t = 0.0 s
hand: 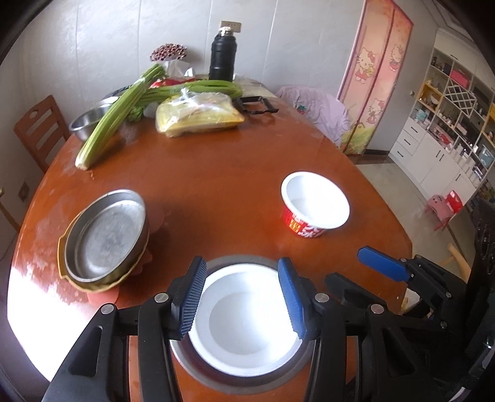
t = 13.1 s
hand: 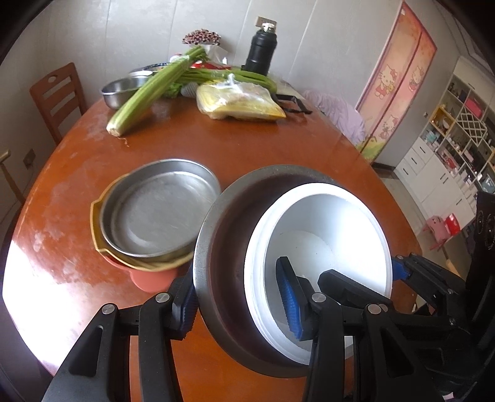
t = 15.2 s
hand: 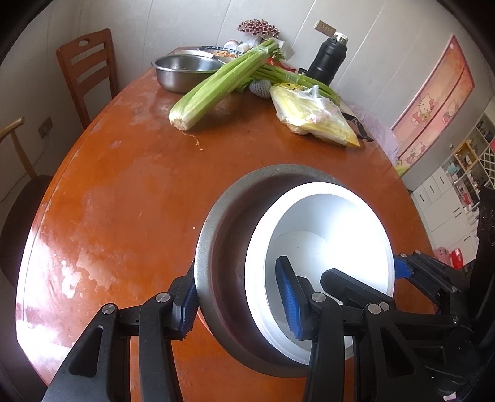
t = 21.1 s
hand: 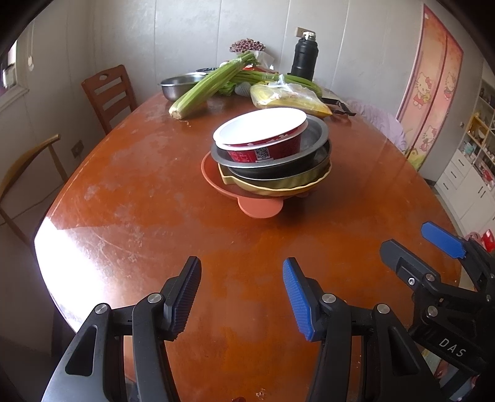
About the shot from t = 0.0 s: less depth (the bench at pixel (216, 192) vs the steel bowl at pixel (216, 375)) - the steel bowl
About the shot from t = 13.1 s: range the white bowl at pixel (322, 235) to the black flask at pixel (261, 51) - 29.8 inches
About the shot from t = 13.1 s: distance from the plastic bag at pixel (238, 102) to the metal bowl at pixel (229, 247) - 15.4 inches
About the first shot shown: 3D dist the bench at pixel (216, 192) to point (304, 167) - 8.3 inches
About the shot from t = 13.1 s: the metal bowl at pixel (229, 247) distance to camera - 4.3 inches
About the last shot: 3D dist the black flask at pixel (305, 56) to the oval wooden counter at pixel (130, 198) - 32.4 inches
